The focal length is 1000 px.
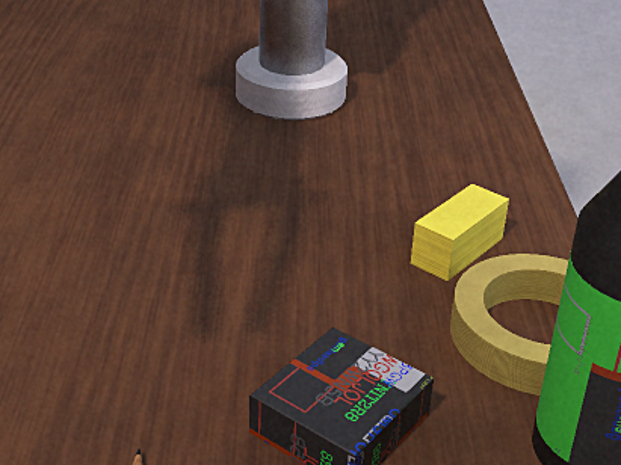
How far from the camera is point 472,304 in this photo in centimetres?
61.8

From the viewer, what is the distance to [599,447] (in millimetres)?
509

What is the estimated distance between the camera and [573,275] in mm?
485

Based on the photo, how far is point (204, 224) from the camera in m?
0.72

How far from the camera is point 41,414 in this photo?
0.56 metres

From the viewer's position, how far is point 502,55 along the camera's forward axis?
1008mm

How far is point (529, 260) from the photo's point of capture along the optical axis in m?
0.66

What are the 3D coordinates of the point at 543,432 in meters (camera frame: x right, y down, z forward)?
(0.122, 0.105, 0.536)

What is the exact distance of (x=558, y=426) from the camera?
0.52 metres

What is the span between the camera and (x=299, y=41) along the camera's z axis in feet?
2.77

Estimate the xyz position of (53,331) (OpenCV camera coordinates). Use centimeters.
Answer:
(-15.8, 6.1, 61.5)
